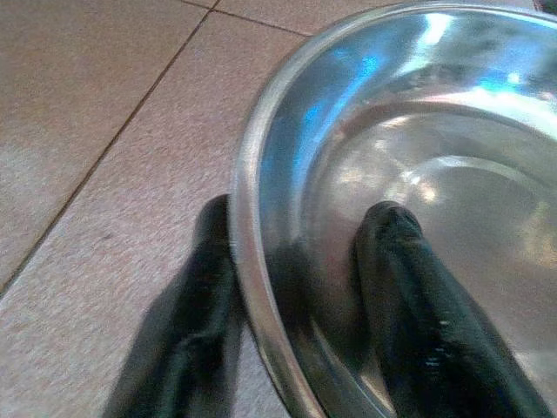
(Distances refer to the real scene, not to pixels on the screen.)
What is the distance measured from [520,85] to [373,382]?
0.437ft

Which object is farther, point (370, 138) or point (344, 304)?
point (370, 138)

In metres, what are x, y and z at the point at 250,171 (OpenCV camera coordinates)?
(-0.007, -0.009, 0.081)

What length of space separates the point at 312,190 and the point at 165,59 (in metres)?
0.093

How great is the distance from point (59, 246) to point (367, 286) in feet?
0.297

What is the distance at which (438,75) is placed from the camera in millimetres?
140

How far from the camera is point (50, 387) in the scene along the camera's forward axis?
8.7 centimetres

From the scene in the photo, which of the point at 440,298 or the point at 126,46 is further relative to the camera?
the point at 126,46

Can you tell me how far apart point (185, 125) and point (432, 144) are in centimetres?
9.6

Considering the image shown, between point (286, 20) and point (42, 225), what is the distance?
0.146 m

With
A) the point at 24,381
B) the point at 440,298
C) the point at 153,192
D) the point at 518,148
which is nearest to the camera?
the point at 440,298

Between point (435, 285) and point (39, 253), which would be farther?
point (39, 253)

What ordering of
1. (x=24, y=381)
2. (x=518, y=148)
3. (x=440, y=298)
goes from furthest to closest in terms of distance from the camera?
(x=518, y=148) → (x=24, y=381) → (x=440, y=298)

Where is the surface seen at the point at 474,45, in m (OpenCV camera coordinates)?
(0.076, -0.065, 0.136)

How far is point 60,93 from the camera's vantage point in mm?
134

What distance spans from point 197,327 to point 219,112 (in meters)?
0.101

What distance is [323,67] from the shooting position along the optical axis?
11.1 centimetres

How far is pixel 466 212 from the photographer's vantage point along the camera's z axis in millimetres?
123

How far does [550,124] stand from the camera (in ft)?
0.469

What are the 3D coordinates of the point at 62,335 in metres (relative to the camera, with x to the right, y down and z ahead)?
(-0.058, 0.034, 0.093)

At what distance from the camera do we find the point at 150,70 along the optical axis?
14.7 centimetres

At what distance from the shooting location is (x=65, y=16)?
0.511 feet

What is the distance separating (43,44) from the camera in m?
0.145
